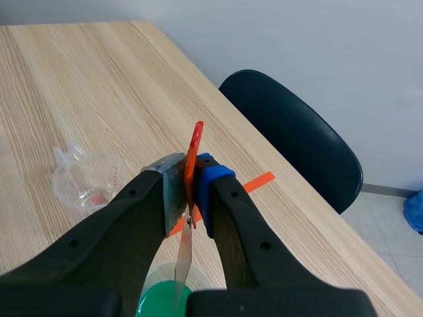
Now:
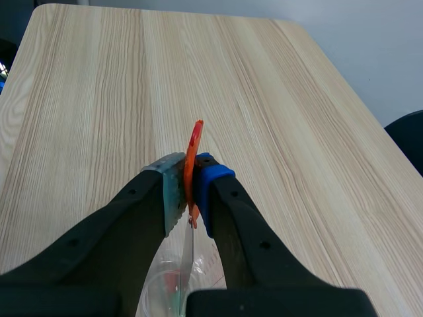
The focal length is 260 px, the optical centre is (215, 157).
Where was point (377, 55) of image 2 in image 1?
[212, 39]
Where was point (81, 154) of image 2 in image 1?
[2, 147]
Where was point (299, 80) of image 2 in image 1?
[157, 66]
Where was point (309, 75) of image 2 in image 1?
[164, 62]
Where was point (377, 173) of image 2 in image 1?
[213, 116]
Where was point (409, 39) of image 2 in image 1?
[227, 26]
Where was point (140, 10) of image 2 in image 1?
[6, 27]
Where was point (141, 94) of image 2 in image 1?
[35, 97]
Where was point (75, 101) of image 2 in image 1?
out of view
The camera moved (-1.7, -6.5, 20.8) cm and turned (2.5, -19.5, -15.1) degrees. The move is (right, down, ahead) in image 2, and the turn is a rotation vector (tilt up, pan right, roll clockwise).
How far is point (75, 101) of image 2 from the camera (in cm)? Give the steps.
Same point in image 1: out of view, so can't triangulate
Depth by eye ≈ 37.5 cm
